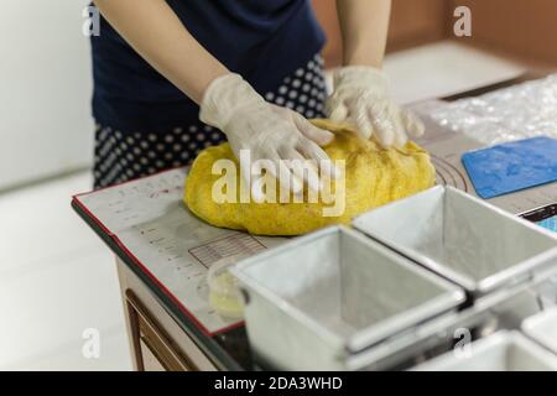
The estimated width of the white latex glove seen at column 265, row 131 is nine centimetres.
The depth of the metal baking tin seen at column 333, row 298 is one hundred forty-three centimetres.
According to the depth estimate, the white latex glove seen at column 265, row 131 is one hundred fifty-seven centimetres from the camera.
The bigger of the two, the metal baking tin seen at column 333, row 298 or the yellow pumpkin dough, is the yellow pumpkin dough.
